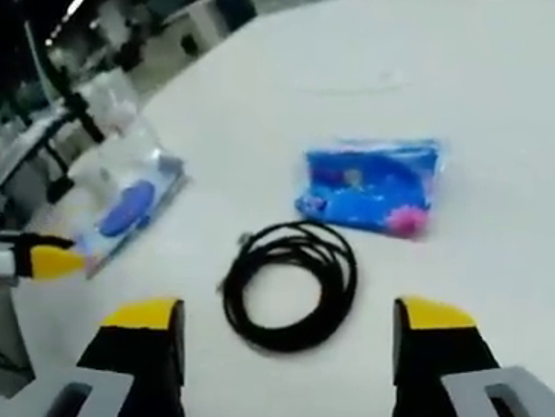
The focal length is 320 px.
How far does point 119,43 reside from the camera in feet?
14.320

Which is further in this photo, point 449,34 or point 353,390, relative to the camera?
point 449,34

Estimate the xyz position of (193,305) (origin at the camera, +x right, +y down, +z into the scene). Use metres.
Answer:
(-0.078, 0.093, 0.290)

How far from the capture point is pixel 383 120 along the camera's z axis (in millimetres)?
352

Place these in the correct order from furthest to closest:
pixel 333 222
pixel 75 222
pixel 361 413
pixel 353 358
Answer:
pixel 75 222
pixel 333 222
pixel 353 358
pixel 361 413

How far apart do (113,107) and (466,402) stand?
1.856 feet

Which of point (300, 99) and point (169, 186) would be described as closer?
point (169, 186)

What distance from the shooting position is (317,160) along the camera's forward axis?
306 millimetres

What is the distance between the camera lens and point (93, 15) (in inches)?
155.54

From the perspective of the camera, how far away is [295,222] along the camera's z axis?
0.920ft

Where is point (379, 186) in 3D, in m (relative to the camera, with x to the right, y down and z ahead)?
(0.092, -0.018, 0.282)

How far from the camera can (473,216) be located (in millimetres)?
226

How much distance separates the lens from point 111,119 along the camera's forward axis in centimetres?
48.2

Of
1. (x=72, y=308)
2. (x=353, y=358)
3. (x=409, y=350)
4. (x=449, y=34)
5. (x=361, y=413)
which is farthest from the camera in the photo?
(x=449, y=34)

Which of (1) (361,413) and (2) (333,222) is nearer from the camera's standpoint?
(1) (361,413)

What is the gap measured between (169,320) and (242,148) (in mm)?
369

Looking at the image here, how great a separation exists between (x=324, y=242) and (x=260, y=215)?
0.093 meters

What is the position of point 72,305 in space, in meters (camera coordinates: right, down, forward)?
(-0.274, 0.142, 0.359)

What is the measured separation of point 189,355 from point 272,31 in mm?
882

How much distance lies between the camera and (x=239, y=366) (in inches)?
9.05

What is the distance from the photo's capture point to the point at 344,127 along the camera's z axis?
14.86 inches

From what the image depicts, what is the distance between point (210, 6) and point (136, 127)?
13.239ft

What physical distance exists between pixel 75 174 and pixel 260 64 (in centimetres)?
45.1
